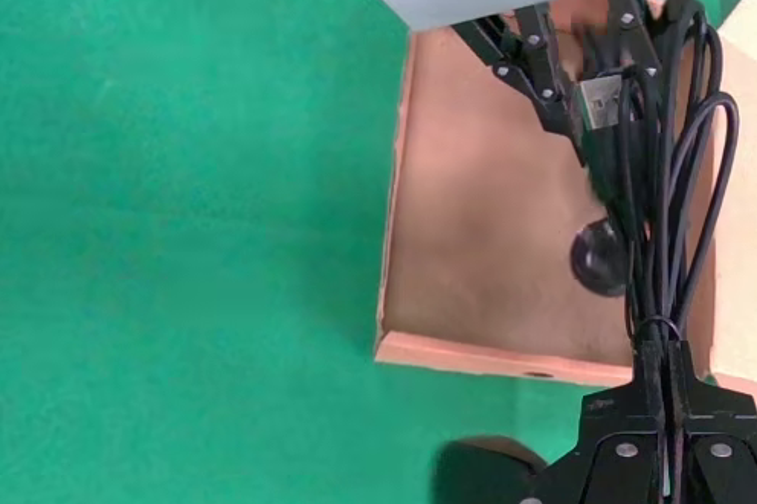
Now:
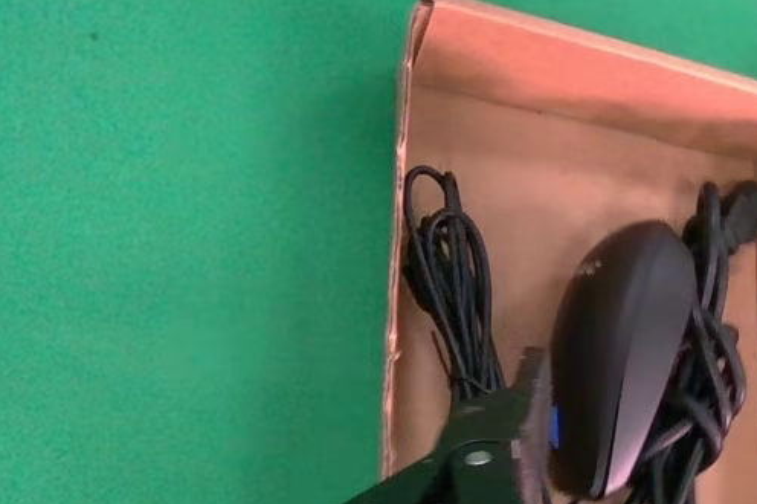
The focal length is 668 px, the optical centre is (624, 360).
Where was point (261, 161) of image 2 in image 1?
[333, 30]
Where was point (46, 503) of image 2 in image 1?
[206, 196]
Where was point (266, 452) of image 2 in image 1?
[324, 192]
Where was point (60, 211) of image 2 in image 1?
[223, 45]
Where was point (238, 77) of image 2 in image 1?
out of view
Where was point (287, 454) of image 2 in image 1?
[337, 195]
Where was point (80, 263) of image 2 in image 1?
[231, 74]
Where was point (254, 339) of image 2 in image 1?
[322, 128]
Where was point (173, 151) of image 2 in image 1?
[284, 20]
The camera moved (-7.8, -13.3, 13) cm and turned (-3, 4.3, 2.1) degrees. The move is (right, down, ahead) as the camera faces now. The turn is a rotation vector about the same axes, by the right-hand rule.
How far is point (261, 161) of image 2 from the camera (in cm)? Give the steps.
In image 1: (333, 30)
Lens distortion: small
Without the rotation = (333, 30) rotated by (3, -4.3, -2.1) degrees = (248, -16)
Disparity in y = -16 - 161 = -177 px
Pixels from centre = -16 - 360 = -376 px
Depth = (focal length * move down - pixels from centre * move ahead) / disparity = (668 * (-13.3) - (-376) * 13) / (-177) = (-8884.4 - (-4888)) / (-177) = -3996.4 / (-177) = 22.6 cm
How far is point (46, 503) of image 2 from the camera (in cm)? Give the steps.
In image 1: (206, 196)
Lens distortion: small
Without the rotation = (206, 196) rotated by (3, -4.3, -2.1) degrees = (119, 166)
Disparity in y = 166 - 503 = -337 px
Pixels from centre = 166 - 360 = -194 px
Depth = (focal length * move down - pixels from centre * move ahead) / disparity = (668 * (-13.3) - (-194) * 13) / (-337) = (-8884.4 - (-2522)) / (-337) = -6362.4 / (-337) = 18.9 cm
